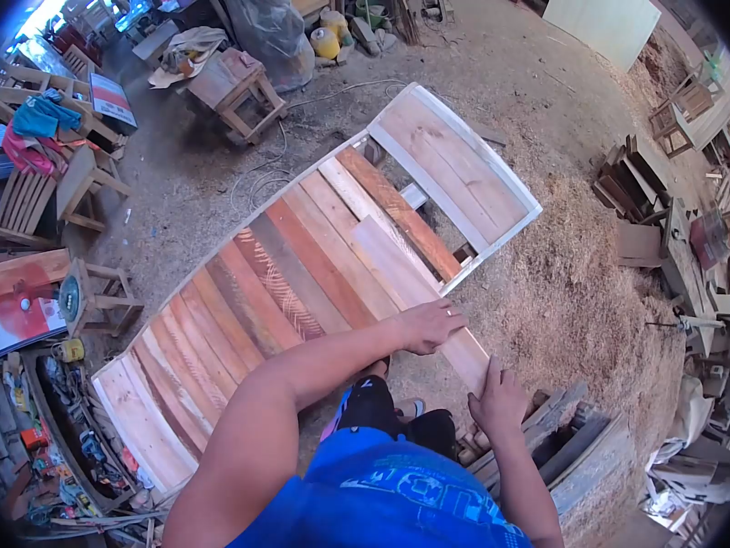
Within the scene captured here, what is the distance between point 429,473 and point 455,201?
2.539 feet

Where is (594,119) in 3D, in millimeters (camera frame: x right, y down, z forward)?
(1898, -1286, 1455)

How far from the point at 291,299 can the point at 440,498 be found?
2.335ft

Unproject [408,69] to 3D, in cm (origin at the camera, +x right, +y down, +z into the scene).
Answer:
(27.7, -130.7, 142.5)

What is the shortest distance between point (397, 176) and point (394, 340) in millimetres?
1054

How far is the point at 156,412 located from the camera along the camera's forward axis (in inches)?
32.13

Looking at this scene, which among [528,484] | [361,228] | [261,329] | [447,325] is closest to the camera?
[528,484]

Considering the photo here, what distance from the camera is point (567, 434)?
2.443 feet

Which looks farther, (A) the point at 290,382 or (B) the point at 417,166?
(B) the point at 417,166

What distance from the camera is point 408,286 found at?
0.609 meters

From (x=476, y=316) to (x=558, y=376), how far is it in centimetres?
53.4

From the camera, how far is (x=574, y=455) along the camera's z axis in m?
0.495

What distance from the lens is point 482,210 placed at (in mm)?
811

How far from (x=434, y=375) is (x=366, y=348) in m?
0.946

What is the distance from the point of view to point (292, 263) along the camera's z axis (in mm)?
858

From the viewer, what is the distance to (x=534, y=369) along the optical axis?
1121mm

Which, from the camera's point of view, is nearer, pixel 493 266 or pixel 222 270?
pixel 222 270

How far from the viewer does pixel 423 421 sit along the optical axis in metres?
0.755

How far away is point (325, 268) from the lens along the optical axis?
0.857 m

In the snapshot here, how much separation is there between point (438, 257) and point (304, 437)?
1.026 metres

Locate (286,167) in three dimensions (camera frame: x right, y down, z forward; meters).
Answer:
(-0.411, -0.560, 1.356)

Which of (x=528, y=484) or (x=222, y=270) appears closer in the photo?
(x=528, y=484)

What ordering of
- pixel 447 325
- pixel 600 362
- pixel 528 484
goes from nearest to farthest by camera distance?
pixel 528 484 < pixel 447 325 < pixel 600 362
